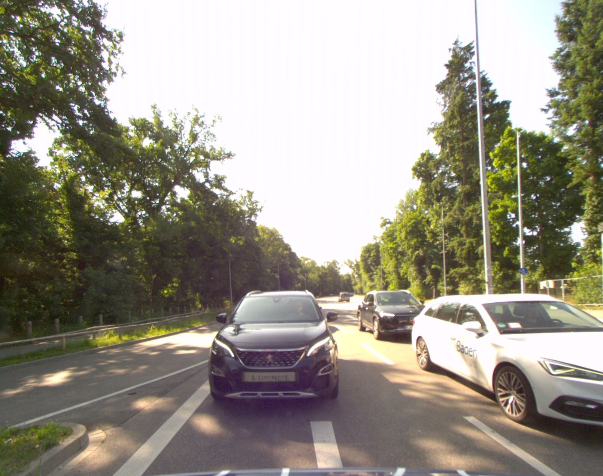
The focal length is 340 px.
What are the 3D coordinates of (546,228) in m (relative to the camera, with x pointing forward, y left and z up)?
(31.93, -21.65, 0.61)

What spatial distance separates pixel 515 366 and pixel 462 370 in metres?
1.17

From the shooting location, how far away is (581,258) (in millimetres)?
31068

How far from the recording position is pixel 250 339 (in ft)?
15.1

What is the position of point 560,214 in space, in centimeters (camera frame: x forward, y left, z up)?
(3054, -2169, 171)

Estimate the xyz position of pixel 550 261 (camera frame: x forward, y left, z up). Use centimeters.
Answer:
(3046, -2139, -222)

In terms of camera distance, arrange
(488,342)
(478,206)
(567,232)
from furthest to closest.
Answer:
(478,206) → (567,232) → (488,342)

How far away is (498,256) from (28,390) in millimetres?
39613

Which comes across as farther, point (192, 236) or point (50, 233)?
point (192, 236)

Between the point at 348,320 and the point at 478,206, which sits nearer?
the point at 348,320

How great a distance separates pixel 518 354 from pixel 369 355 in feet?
16.4

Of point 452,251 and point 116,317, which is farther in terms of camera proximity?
point 452,251

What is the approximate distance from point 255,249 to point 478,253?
24.8m

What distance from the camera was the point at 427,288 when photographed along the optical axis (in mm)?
51751

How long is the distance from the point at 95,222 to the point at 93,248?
8.51 feet

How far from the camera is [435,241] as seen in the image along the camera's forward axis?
46174mm

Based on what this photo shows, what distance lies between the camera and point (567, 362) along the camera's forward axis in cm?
346

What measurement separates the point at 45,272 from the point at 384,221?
6570cm

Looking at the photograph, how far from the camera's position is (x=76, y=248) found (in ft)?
67.6

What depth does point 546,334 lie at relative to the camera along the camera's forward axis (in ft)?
17.0

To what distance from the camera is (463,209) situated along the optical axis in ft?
130

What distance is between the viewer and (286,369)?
3.91 meters

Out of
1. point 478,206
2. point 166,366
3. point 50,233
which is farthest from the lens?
point 478,206
